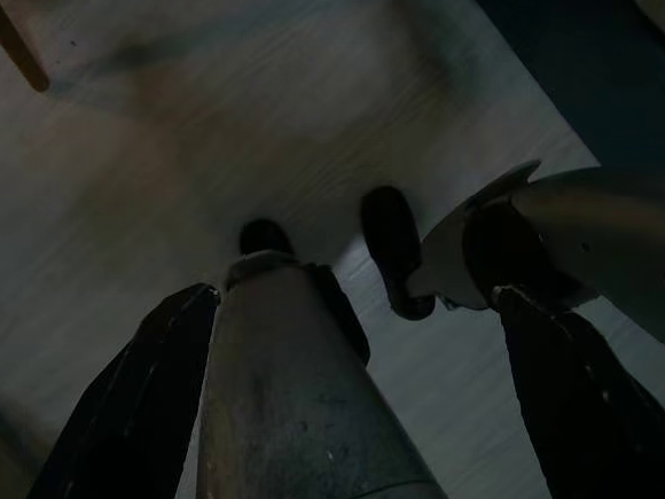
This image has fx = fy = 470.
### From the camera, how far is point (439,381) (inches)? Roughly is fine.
Approx. 27 in

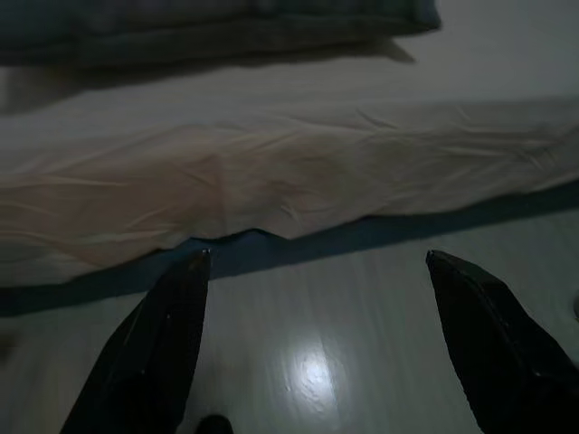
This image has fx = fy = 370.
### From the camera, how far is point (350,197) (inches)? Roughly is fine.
Approx. 18 in

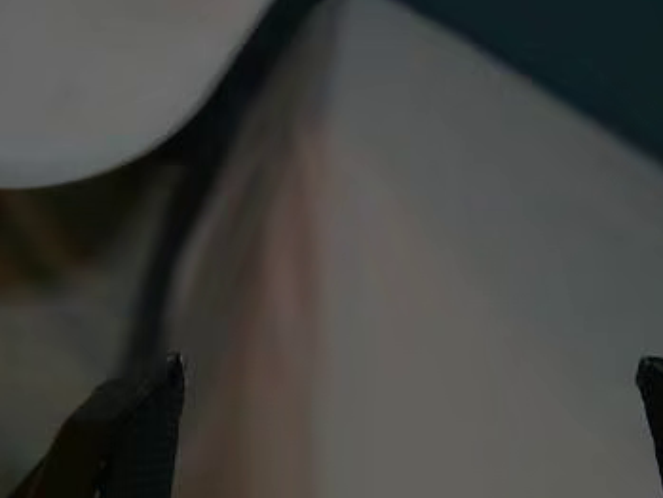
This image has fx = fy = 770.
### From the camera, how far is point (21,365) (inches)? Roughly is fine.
Approx. 32 in

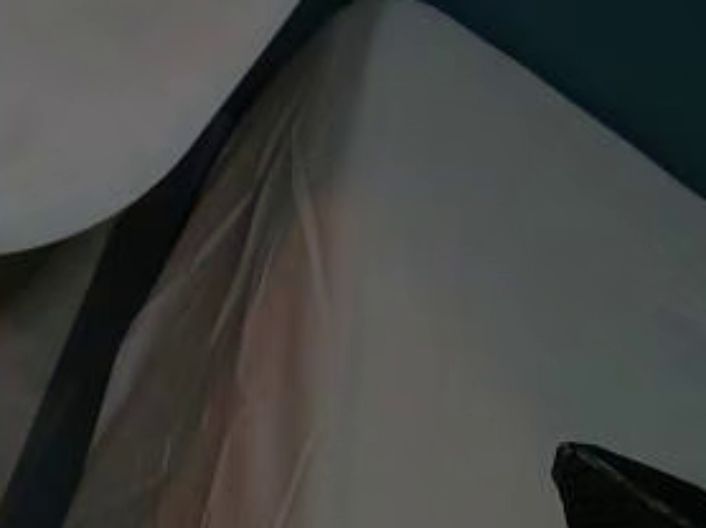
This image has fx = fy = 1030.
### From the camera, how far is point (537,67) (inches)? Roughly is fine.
Approx. 33 in

